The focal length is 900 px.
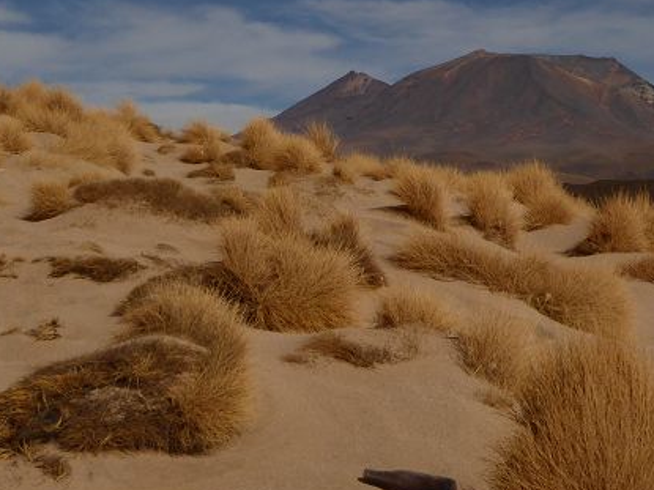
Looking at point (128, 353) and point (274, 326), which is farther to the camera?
point (274, 326)

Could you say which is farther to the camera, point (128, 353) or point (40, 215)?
point (40, 215)

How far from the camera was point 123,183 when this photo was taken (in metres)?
9.99

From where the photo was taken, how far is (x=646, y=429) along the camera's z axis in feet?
11.6

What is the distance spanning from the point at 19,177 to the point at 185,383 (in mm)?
7444

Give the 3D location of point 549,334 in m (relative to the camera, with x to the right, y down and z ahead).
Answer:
(1.84, 0.74, 7.47)

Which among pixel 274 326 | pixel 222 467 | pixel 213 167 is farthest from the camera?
pixel 213 167

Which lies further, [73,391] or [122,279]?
[122,279]

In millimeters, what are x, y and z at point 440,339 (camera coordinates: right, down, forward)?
(820, 677, 6543)

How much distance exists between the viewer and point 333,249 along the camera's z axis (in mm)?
7566

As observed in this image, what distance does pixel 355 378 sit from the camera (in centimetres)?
577

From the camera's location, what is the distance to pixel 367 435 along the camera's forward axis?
5.04 metres

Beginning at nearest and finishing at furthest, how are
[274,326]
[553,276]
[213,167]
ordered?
[274,326]
[553,276]
[213,167]

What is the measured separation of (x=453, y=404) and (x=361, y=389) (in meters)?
0.56

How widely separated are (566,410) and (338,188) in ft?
33.3

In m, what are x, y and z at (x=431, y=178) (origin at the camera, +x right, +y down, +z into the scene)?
(1.46, -0.93, 12.59)

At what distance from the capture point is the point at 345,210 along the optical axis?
39.9ft

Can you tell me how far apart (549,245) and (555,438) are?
946cm

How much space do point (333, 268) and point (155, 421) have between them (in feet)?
8.30

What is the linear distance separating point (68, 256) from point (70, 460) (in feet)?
11.1

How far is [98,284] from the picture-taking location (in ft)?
23.1

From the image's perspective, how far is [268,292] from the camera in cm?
665

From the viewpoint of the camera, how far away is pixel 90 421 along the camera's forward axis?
4.60 meters
